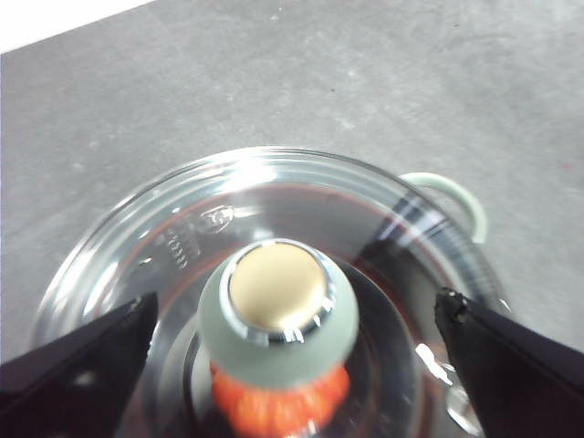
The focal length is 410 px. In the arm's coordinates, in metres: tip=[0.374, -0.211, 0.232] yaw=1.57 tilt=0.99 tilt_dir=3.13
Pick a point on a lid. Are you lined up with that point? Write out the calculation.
Lid: at (275, 210)
Spot straight below the gripper: (298, 345)
Error right in the image ≈ -0.014 m
Error up in the image ≈ 0.114 m
Image right, in the arm's axes = (cos(yaw), sin(yaw)) = (cos(1.57), sin(1.57)) = (0.001, 1.000)
Image up, in the arm's axes = (-sin(yaw), cos(yaw)) = (-1.000, 0.001)
Move = error right · image right + error up · image up = -0.014 · (0.001, 1.000) + 0.114 · (-1.000, 0.001) = (-0.114, -0.014) m
Goal = tip + move = (0.374, -0.211) + (-0.114, -0.014) = (0.260, -0.225) m
Length of the move = √((-0.114)² + (-0.014)²) = 0.115 m
Lined up (within 0.02 m)? 0.115 ≥ 0.02, so no
